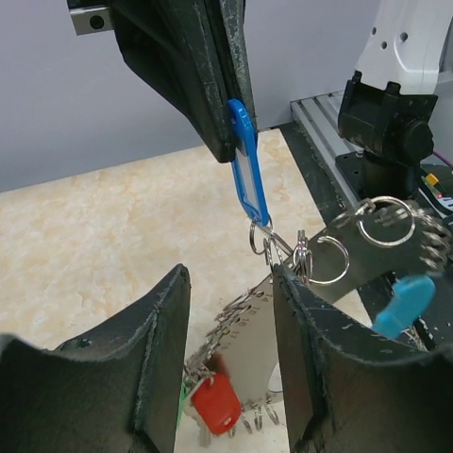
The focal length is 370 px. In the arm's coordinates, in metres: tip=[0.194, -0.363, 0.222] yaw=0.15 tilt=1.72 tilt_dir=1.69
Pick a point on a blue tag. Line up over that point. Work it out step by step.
Blue tag: pixel (246, 170)
Spot straight below the gripper: (296, 450)
Error right in the picture ~ 0.015 m (measured parallel to the ground, though from here the point appears left of the landing spot)
Error up in the picture ~ 0.011 m
Picture right, in the arm's axes = (cos(yaw), sin(yaw)) = (cos(0.15), sin(0.15)) = (0.989, 0.149)
Picture up, in the arm's axes = (-sin(yaw), cos(yaw)) = (-0.149, 0.989)
Move = error right * picture right + error up * picture up = 0.015 * (0.989, 0.149) + 0.011 * (-0.149, 0.989) = (0.013, 0.013) m
Goal = tip + move = (0.194, -0.363) + (0.013, 0.013) = (0.207, -0.350) m
Length of the move = sqrt(0.013**2 + 0.013**2) = 0.018 m
Lined up already (within 0.02 m)? 0.018 < 0.02, so yes
